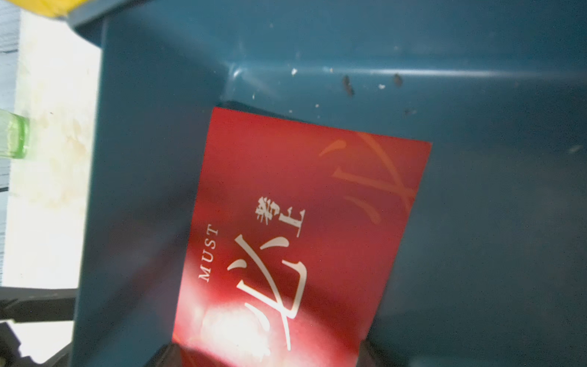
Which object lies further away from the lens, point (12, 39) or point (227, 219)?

Point (12, 39), by depth.

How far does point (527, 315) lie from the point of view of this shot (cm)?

It's 6.8 centimeters away.

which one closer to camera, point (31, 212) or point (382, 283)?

Pretty sure it's point (382, 283).

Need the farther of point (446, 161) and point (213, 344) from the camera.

My answer is point (213, 344).

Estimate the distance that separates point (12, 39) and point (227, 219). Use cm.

About 57.2 centimeters.

